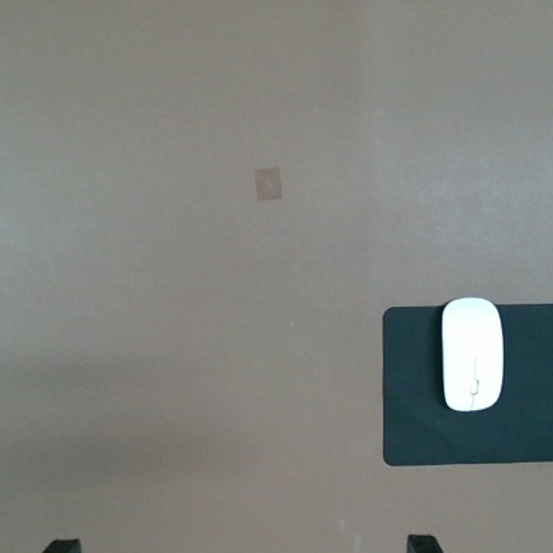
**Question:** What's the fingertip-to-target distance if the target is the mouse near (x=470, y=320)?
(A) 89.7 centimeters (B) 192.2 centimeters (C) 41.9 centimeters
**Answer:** C

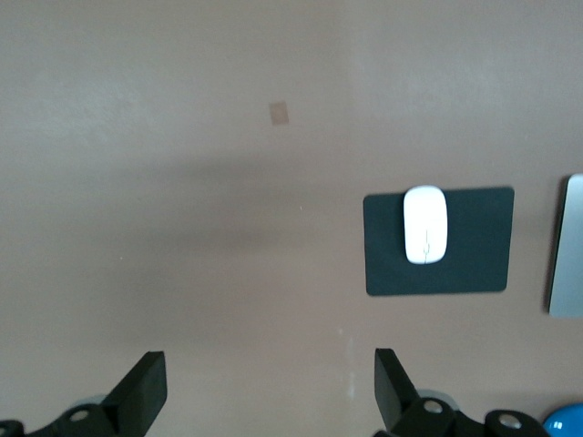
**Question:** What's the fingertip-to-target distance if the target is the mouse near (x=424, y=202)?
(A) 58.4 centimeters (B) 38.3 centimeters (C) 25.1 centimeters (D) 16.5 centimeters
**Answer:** B

